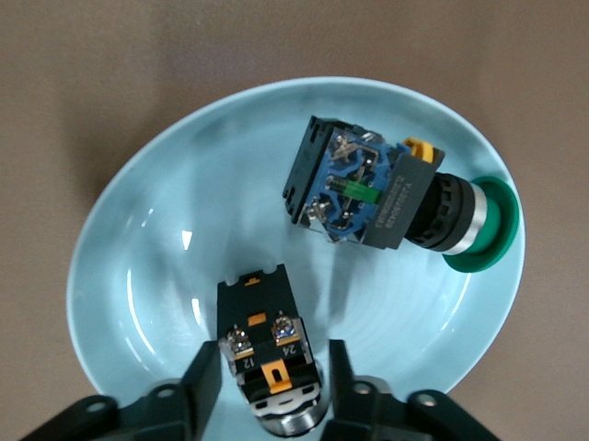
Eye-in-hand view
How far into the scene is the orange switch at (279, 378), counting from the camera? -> 12.7 centimetres from the camera.
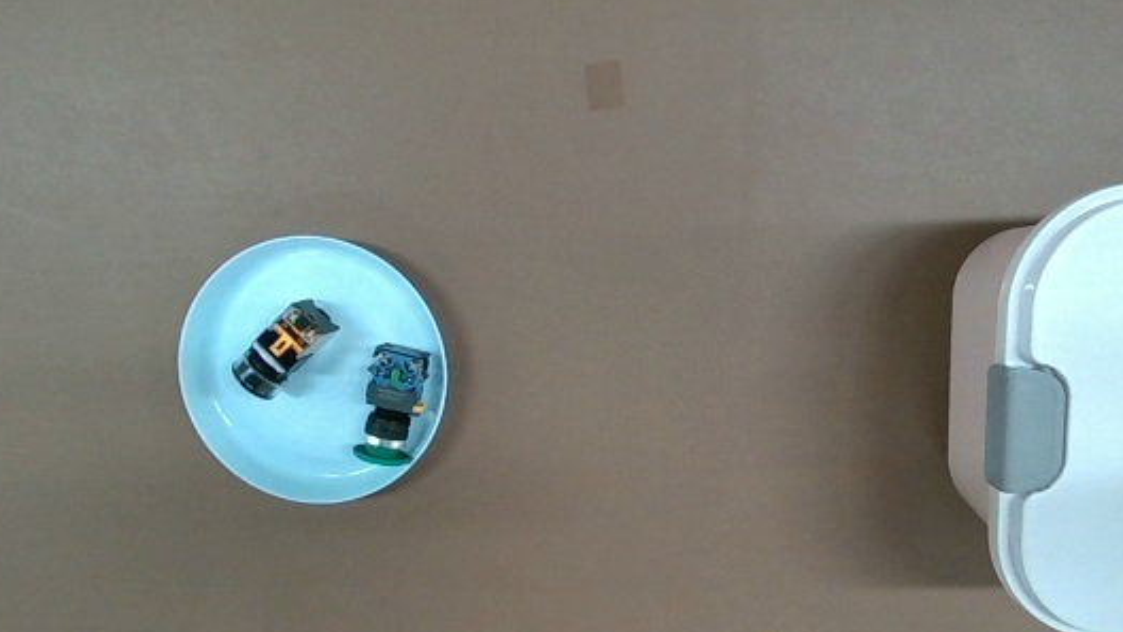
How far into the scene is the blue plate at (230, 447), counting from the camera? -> 58.2 centimetres from the camera.
